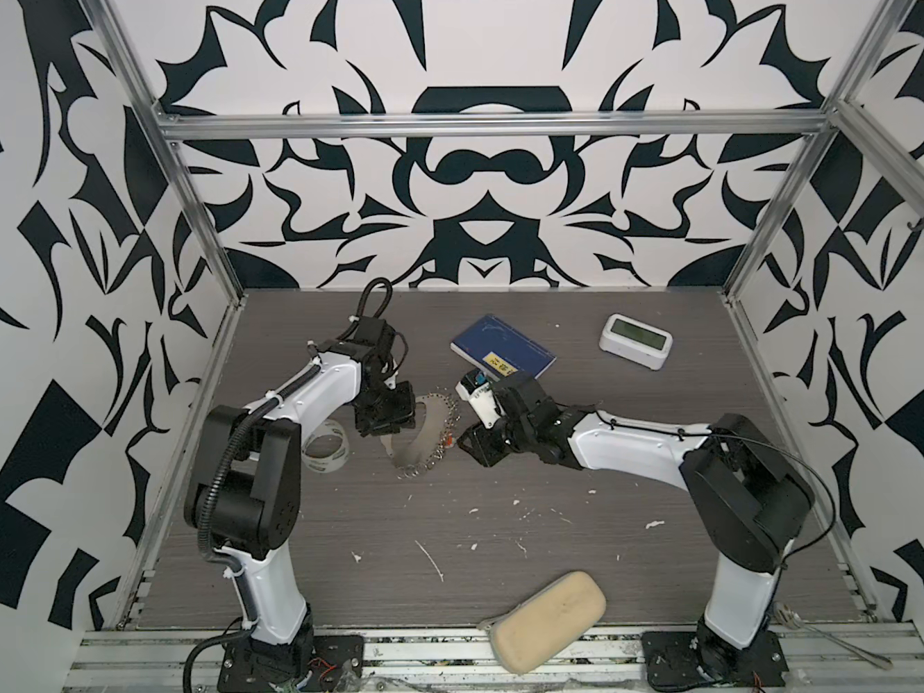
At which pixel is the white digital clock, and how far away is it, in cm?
(649, 346), 107.2 cm
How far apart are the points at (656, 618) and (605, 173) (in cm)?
79.8
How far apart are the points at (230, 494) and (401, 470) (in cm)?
46.5
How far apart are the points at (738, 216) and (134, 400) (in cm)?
123.3
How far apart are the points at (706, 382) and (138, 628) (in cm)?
110.1
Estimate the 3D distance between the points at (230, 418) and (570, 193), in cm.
82.1
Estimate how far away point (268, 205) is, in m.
1.090
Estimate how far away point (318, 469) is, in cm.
93.5
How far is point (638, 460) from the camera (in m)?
0.595
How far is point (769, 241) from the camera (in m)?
1.132
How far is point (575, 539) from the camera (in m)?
0.873
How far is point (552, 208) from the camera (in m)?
1.113
